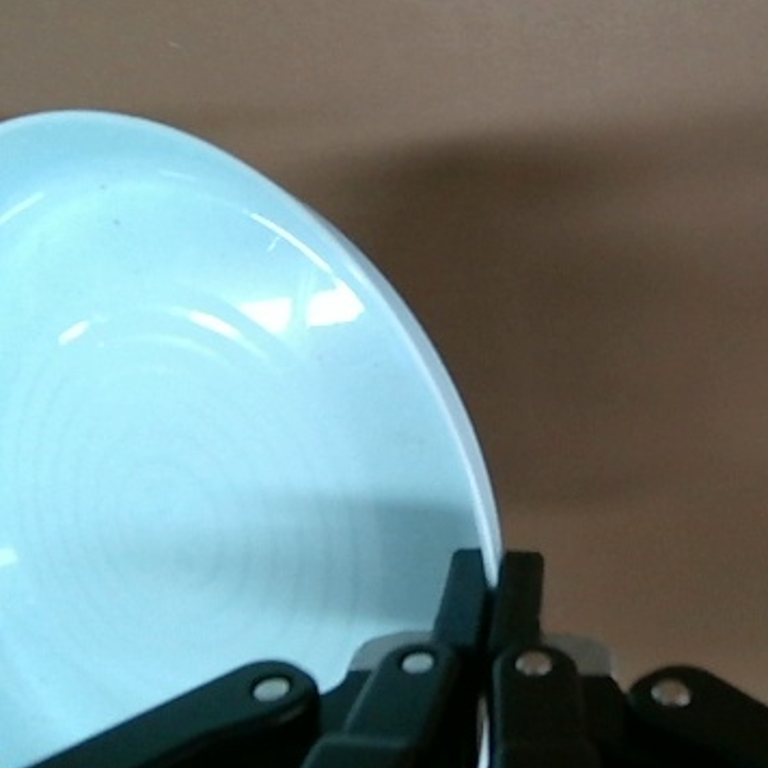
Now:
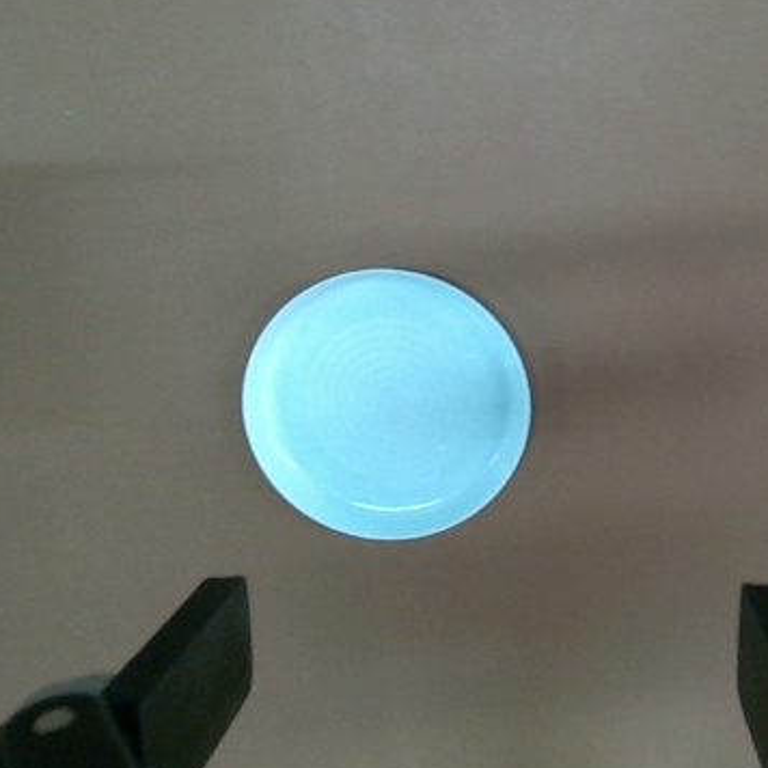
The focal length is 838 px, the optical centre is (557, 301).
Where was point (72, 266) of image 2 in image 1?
hidden
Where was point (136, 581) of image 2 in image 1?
hidden
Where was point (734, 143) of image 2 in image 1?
out of view
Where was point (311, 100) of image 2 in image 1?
[484, 15]
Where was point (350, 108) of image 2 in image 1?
[535, 25]
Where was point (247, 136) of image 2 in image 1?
[400, 67]
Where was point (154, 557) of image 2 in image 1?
hidden
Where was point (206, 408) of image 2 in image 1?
hidden
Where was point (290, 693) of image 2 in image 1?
hidden
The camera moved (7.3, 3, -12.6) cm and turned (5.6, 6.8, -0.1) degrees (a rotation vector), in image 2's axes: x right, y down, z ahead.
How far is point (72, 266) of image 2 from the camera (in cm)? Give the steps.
Match in image 1: hidden, so can't triangulate
Depth by eye ≈ 53.3 cm
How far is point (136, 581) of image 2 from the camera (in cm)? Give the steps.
Match in image 1: hidden, so can't triangulate
Depth by eye ≈ 57.9 cm
